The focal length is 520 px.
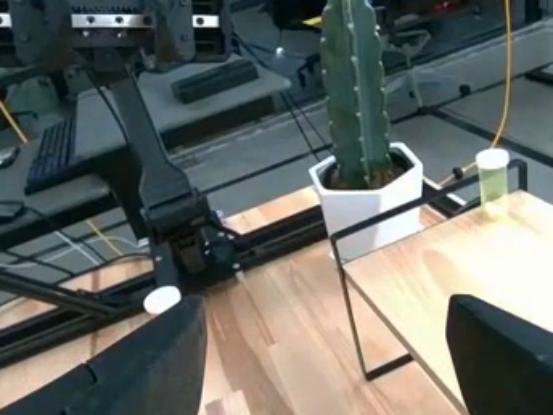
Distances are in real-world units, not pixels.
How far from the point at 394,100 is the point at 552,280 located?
3.16 metres

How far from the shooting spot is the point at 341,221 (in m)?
0.64

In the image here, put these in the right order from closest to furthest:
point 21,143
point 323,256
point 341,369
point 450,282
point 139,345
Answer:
point 139,345 → point 450,282 → point 341,369 → point 323,256 → point 21,143

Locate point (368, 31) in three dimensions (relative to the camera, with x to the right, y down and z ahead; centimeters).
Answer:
(9.7, -18.3, 54.8)

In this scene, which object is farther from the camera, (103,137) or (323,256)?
(103,137)

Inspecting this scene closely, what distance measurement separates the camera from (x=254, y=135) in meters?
3.53

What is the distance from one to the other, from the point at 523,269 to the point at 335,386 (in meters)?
0.24

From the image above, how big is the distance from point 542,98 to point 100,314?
2.91m

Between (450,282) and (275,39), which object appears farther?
(275,39)

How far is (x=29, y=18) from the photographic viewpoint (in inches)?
13.86

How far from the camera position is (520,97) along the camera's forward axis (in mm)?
3039

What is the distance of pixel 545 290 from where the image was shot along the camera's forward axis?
1.239ft

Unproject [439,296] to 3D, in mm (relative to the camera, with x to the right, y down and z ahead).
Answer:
(127, 70, 401)

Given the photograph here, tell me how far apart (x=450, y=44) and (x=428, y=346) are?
3768 mm

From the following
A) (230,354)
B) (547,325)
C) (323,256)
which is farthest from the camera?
(323,256)

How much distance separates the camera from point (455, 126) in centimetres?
294.2

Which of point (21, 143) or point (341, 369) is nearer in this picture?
point (341, 369)

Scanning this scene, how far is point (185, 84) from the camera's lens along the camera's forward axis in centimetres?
117.4

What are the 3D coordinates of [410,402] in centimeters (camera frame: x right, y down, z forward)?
(13.1, 19.1, 50.0)

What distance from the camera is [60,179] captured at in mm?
1145

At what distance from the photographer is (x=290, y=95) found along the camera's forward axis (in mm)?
1107

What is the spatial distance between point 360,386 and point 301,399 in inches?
2.50

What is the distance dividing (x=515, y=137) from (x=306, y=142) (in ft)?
3.82
